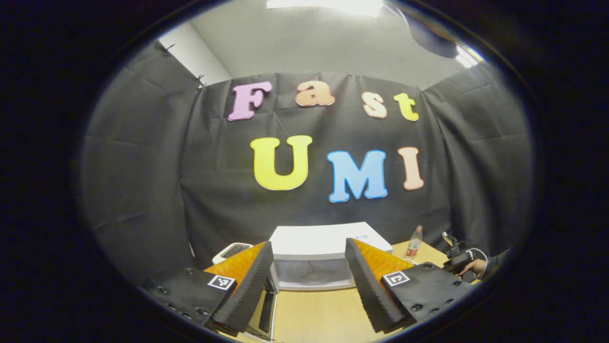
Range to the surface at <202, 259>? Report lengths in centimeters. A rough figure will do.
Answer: 70
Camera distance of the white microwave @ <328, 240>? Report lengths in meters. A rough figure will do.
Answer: 0.49
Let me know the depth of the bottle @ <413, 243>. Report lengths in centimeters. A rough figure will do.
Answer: 52
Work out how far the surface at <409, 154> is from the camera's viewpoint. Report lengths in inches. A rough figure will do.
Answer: 32
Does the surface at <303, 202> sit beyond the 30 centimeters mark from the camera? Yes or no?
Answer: yes
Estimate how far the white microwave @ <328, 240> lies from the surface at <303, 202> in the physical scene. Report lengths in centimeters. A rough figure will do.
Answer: 34
